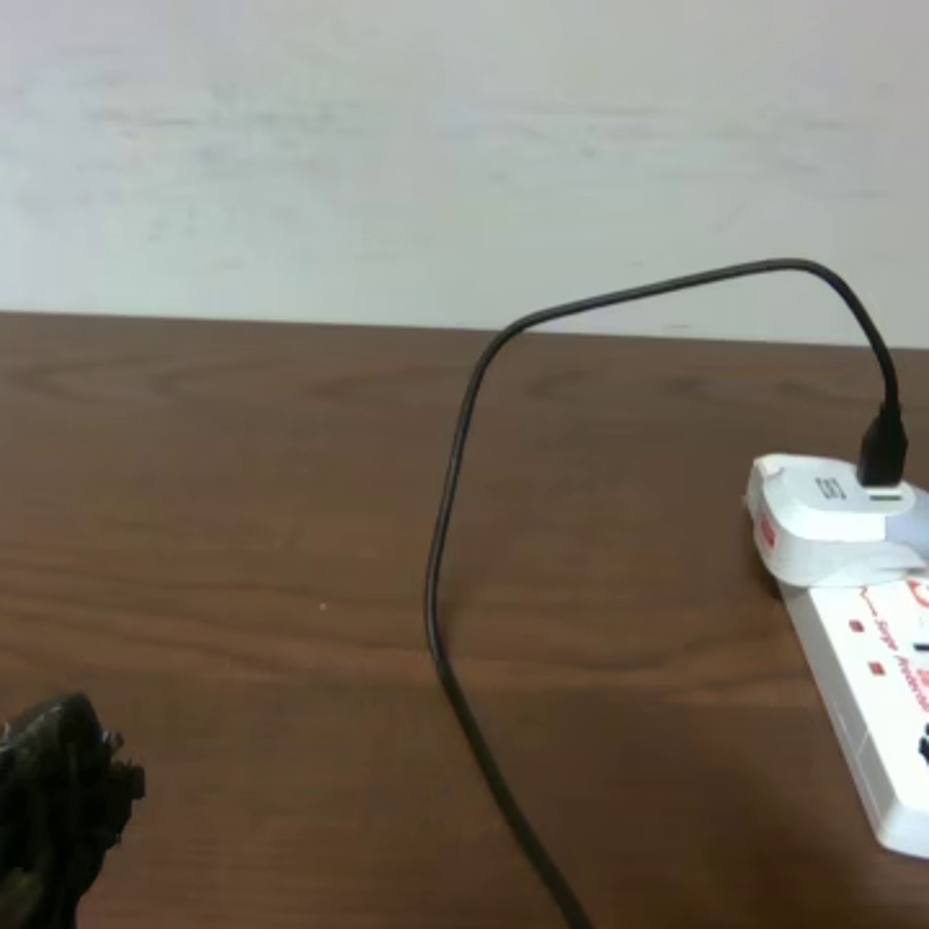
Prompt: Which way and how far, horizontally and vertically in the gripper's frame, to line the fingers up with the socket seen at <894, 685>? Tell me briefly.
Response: Go 13.1cm to the right and 11.9cm down.

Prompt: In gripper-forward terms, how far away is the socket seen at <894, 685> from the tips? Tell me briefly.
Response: Still 15.9cm.

